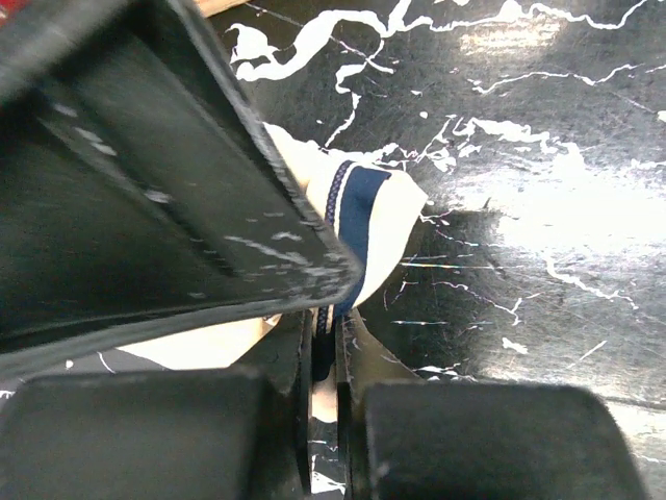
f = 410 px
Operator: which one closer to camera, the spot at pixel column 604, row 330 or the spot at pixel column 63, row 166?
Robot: spot at pixel column 63, row 166
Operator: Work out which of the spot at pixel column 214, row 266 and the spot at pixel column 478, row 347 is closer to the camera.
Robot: spot at pixel column 214, row 266
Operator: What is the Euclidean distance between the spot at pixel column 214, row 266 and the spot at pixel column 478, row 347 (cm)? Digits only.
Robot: 10
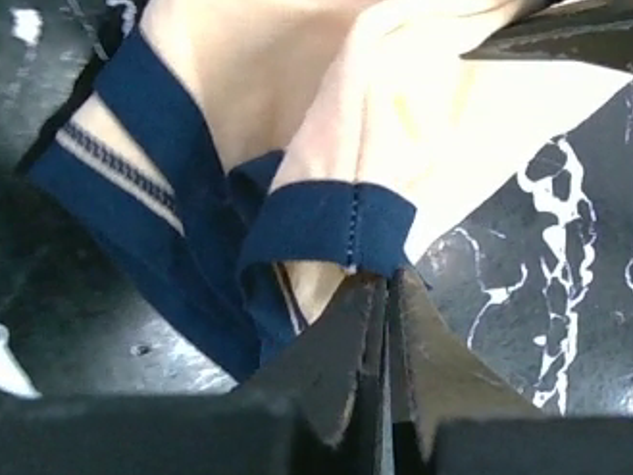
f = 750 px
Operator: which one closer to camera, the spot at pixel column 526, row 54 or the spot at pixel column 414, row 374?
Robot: spot at pixel column 414, row 374
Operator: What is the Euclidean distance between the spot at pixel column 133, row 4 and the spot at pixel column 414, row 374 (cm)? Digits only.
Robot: 11
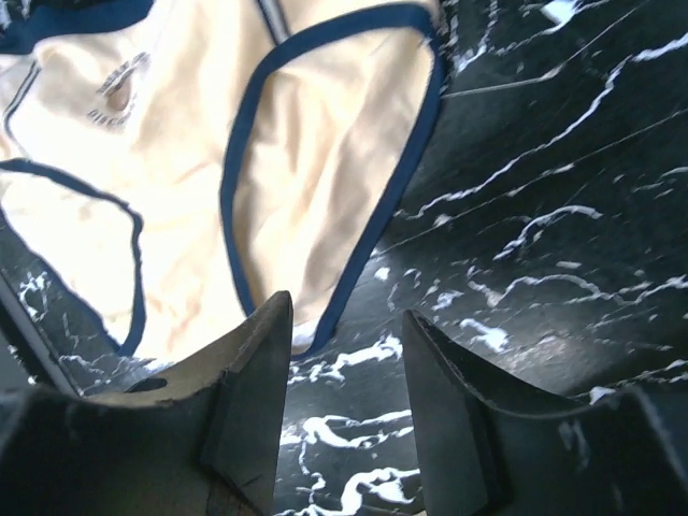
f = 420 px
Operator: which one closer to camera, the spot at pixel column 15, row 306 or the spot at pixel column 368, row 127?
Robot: spot at pixel column 368, row 127
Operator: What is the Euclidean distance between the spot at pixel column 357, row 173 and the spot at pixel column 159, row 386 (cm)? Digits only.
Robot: 12
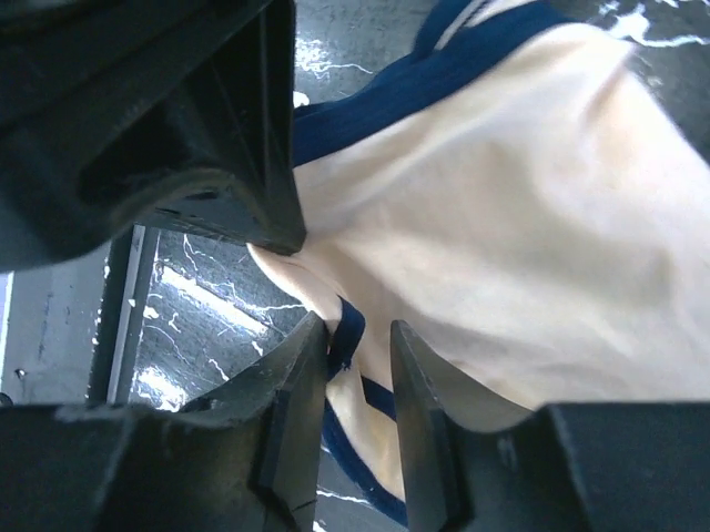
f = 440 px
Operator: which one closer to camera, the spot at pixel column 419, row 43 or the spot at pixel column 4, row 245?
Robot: spot at pixel column 4, row 245
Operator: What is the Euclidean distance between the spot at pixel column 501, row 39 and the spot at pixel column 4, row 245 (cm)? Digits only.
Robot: 14
